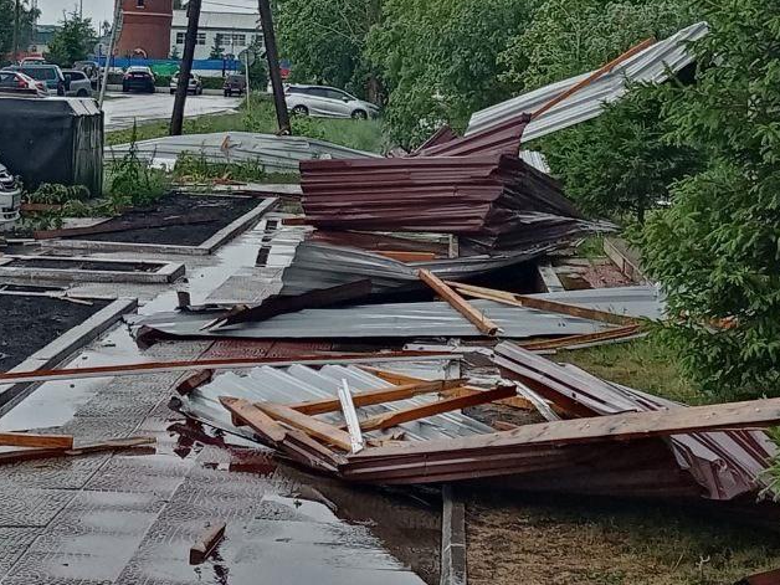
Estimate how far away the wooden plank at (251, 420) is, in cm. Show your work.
Opposite edges: (220, 398), (285, 438)
Actual span ≈ 43.9 cm
Span in pixels = √((285 - 220)² + (438 - 398)²) = 76 px
Focal length ≈ 1570 px
Depth = focal length · actual span / span in pixels = 1570 · 43.9 / 76 = 906.9 cm
